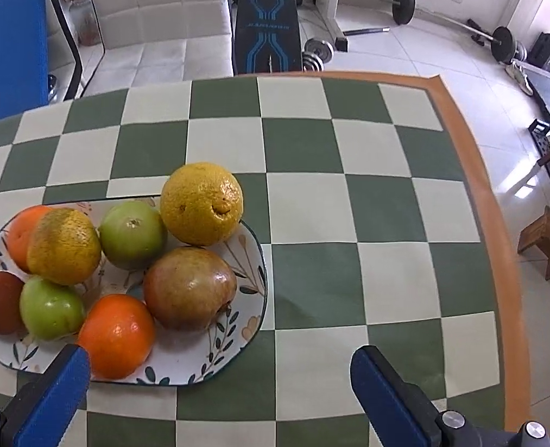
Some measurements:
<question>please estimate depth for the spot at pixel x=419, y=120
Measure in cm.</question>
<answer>~38.1cm.</answer>
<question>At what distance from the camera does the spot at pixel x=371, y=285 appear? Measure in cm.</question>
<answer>~28.4cm.</answer>
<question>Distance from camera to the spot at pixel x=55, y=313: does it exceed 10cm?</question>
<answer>Yes.</answer>
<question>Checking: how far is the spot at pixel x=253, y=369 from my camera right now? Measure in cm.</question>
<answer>~24.6cm.</answer>
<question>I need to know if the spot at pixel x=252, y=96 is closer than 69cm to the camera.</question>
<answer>Yes.</answer>
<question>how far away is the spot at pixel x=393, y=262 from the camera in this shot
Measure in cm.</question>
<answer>~29.6cm.</answer>
